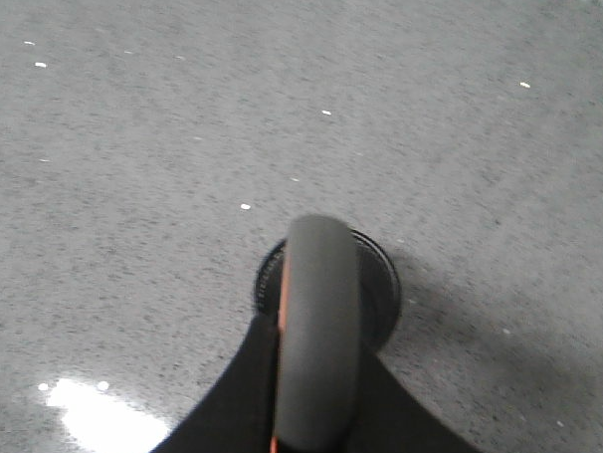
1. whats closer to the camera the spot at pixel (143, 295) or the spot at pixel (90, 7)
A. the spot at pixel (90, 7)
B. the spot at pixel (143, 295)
B
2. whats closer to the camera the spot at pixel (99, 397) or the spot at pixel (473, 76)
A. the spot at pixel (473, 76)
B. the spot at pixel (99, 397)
B
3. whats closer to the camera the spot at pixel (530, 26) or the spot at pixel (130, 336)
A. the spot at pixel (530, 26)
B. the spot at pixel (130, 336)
B
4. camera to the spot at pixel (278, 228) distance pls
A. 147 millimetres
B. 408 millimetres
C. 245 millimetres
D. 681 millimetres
B
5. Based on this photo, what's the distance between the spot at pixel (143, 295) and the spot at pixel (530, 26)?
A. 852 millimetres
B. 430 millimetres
B
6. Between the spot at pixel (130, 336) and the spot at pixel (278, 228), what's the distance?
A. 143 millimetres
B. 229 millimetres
A
